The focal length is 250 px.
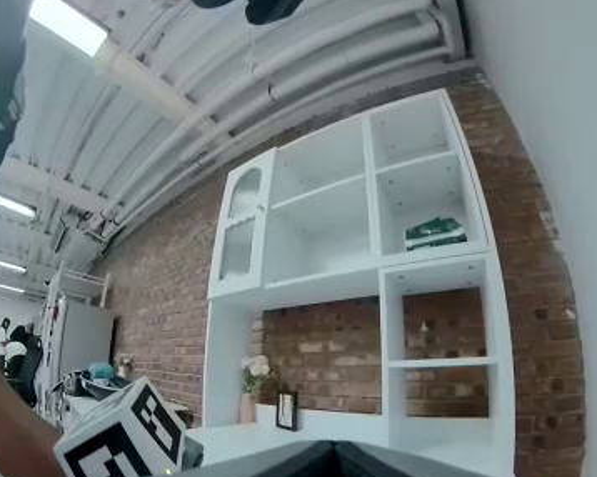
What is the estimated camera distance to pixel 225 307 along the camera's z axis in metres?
1.076

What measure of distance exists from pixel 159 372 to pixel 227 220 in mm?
1368

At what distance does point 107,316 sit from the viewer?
2.431 meters

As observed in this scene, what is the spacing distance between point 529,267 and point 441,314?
0.377m

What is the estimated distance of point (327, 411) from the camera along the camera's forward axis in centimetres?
77.6

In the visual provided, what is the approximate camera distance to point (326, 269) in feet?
3.501

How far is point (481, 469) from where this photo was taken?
30.2cm

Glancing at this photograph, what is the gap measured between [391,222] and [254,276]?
52.3cm

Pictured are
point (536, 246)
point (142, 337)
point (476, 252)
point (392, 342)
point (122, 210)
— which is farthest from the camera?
point (122, 210)

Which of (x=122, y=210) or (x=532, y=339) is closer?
(x=532, y=339)

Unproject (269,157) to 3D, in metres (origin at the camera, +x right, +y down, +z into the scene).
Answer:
(-0.136, -0.372, 1.192)

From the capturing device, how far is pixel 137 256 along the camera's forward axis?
2711 millimetres

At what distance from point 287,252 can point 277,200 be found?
22.5 centimetres

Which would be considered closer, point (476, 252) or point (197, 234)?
point (476, 252)

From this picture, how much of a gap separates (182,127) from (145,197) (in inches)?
42.25

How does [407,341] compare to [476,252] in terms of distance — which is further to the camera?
[407,341]

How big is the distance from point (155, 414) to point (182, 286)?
6.172 feet

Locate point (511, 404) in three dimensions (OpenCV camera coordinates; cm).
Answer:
(45.3, 32.9, 33.8)

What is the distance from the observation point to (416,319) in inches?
32.60

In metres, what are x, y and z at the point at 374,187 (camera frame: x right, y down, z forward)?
(0.236, -0.169, 0.798)

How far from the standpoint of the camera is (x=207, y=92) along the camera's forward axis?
2.091m

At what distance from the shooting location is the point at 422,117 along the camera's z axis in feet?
3.094

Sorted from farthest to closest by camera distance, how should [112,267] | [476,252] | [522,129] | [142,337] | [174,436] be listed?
[112,267] → [142,337] → [522,129] → [476,252] → [174,436]
